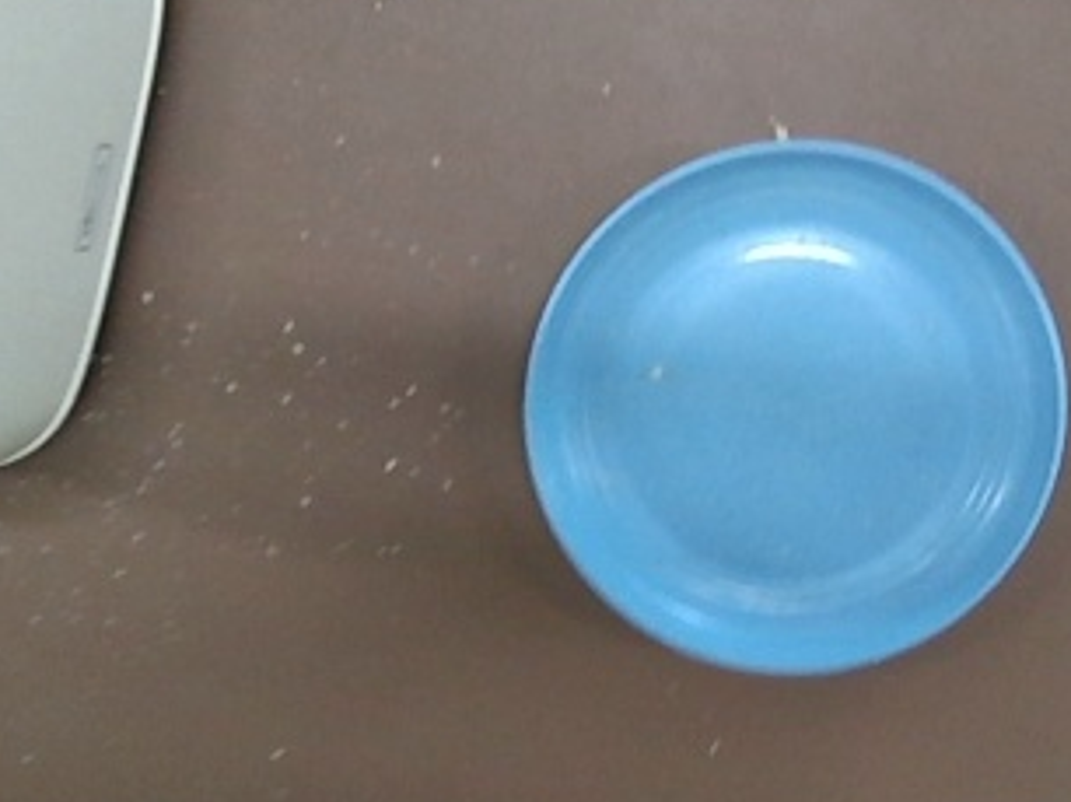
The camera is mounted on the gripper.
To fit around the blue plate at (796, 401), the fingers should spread 7.8 inches.
